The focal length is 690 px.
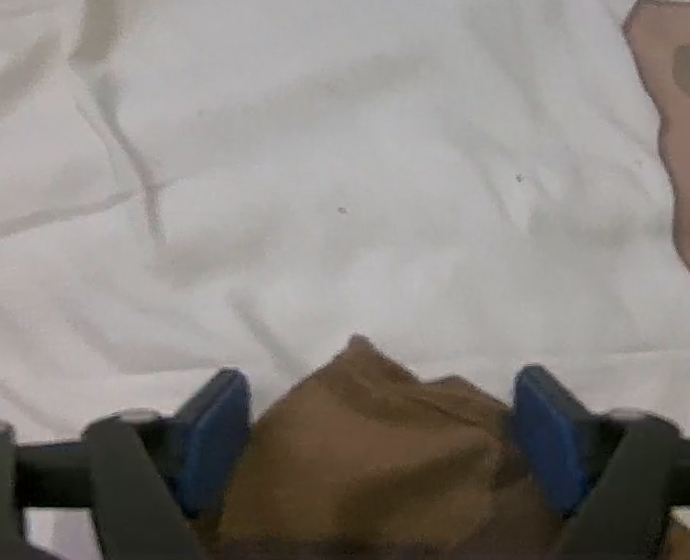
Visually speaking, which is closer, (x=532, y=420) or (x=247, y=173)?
(x=532, y=420)

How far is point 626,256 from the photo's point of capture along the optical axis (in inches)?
7.24

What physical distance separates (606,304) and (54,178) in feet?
0.501

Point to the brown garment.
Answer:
[386,448]

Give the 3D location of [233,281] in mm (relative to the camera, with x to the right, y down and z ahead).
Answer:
(-28, 1, 169)

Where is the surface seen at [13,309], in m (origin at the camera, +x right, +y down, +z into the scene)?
(-0.084, 0.009, 0.159)

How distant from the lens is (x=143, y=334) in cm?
16.2

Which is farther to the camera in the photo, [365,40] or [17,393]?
[365,40]

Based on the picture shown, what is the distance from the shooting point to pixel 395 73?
195mm

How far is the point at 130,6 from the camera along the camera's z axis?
0.628ft

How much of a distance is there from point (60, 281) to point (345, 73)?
0.099 meters

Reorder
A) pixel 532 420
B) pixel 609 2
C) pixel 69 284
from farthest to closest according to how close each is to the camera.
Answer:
pixel 609 2 → pixel 69 284 → pixel 532 420

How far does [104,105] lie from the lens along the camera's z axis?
179 mm

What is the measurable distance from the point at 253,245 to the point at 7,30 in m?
0.103

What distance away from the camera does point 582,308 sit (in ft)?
0.580

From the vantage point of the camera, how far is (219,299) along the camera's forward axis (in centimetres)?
16.7

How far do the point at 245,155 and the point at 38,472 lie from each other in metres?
0.114

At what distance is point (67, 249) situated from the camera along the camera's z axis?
6.53 inches
